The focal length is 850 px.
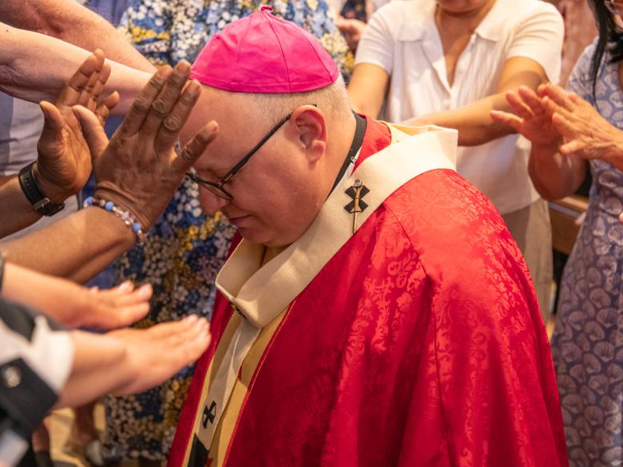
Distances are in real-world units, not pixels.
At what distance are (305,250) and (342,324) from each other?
0.58 ft

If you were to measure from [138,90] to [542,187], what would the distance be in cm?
130

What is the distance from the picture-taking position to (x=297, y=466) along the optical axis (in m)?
1.76

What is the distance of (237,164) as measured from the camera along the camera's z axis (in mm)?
1711

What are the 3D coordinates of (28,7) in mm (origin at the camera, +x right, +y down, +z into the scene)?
(-702, -561, 2101)

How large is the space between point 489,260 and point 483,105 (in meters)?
1.12

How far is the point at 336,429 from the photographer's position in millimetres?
1666

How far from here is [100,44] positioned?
7.36 feet

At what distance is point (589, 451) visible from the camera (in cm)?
251

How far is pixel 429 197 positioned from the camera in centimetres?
177

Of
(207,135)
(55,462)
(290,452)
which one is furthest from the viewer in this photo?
(55,462)

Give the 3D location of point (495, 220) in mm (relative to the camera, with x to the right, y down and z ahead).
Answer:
(387, -28, 1785)

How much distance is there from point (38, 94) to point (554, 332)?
1.69m

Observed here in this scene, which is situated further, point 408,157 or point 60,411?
point 60,411

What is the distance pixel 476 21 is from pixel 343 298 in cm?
152

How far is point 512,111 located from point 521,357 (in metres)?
1.28

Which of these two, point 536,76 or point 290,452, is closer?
point 290,452

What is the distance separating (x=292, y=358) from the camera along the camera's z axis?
1.79 meters

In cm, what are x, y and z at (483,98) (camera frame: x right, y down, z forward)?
(57, -45, 280)

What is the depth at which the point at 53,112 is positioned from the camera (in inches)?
70.1

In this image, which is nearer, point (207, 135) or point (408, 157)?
point (207, 135)

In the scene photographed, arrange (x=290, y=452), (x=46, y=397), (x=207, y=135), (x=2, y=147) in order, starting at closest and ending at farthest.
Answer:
(x=46, y=397) < (x=207, y=135) < (x=290, y=452) < (x=2, y=147)

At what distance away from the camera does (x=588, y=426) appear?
251 centimetres
